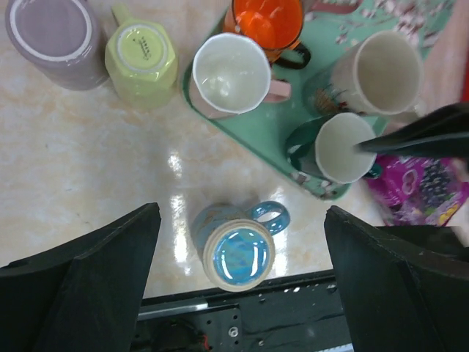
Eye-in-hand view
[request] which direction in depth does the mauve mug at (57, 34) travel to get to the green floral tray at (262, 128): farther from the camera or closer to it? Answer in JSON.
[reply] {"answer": "farther"}
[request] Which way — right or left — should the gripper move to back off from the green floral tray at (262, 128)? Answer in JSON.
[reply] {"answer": "left"}
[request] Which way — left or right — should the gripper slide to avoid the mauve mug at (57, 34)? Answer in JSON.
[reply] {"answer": "right"}
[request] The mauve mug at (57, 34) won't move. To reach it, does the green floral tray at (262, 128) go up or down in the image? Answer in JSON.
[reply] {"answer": "up"}
